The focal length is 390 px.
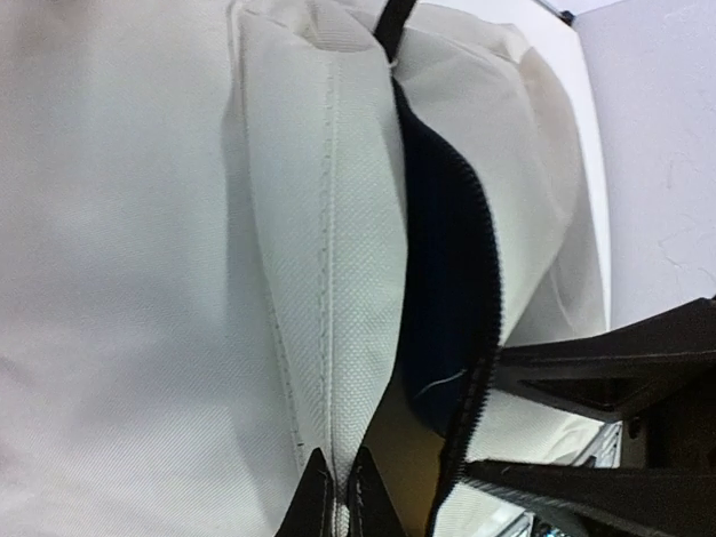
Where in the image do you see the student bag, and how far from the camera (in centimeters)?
(137,281), 12.6 centimeters

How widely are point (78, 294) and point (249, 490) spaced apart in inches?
4.09

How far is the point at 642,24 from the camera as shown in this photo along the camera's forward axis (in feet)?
1.441

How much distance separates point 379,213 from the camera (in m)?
0.094

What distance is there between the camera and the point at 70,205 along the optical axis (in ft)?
0.366

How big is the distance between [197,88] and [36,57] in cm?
6.8

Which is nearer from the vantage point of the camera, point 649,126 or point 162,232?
point 162,232

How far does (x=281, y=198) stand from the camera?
4.13 inches

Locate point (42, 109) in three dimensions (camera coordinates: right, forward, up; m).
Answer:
(-0.114, 0.101, 0.058)

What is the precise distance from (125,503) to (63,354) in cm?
6.7

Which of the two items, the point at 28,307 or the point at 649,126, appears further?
the point at 649,126

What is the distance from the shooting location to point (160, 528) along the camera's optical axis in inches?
4.96

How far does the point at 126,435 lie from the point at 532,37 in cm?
56.1

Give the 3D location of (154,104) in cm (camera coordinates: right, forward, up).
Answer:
(-7.6, 12.4, 6.2)

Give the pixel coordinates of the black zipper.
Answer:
(484, 258)

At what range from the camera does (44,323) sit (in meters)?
0.109

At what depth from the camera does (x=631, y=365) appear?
0.316 feet

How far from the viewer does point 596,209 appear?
51.0cm

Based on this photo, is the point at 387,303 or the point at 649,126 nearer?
the point at 387,303
